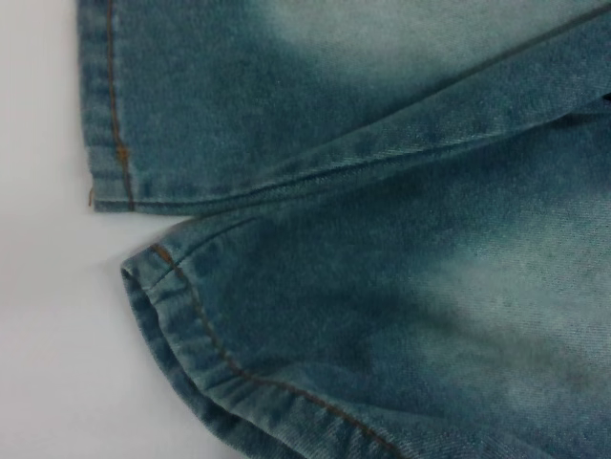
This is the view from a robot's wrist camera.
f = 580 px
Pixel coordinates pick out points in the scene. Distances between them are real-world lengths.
distance pixel [561, 398] and pixel [579, 403]
A rough figure will do.

About 7 mm.

distance pixel [67, 227] and pixel [550, 135]
A rough figure will do.

About 203 mm.

distance pixel [268, 256] and pixel [575, 306]
A rough figure will do.

About 123 mm.

